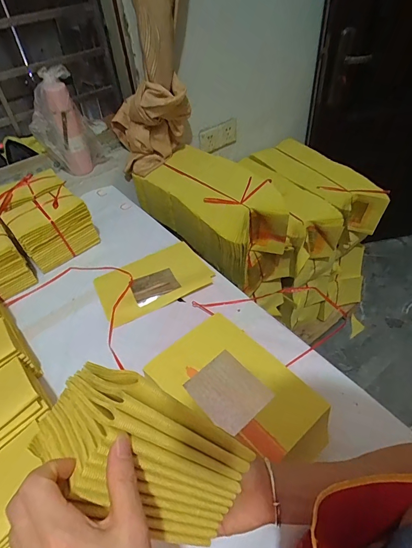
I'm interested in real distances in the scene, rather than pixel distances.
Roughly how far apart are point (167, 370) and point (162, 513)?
237 millimetres

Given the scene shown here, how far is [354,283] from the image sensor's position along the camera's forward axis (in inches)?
64.89

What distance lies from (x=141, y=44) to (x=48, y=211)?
1.704 ft

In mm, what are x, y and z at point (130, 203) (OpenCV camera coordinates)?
(-219, -206, 973)

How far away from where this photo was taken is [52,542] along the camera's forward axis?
0.642 feet

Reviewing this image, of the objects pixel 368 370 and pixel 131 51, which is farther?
pixel 368 370

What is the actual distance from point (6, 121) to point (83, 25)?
946mm

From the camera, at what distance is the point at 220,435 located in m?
0.322

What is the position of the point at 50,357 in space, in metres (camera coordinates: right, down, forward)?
(-0.309, 0.166, 0.663)

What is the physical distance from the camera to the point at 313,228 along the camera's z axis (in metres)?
1.121

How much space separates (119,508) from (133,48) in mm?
1130

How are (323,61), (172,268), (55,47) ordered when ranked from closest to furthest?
(172,268) → (323,61) → (55,47)

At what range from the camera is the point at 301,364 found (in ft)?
1.938

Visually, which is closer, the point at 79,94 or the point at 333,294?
the point at 333,294

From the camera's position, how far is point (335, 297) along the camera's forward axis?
1.609 m

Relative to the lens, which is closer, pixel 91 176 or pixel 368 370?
pixel 91 176

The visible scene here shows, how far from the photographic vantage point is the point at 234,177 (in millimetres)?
1041

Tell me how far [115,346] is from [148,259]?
9.21 inches

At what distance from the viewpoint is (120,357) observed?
0.633 metres

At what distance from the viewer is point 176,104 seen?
0.948 meters

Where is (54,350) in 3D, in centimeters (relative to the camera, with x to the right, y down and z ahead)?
(-30.5, 15.3, 67.1)

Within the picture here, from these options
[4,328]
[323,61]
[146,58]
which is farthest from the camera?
[323,61]

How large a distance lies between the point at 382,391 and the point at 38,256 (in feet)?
4.686
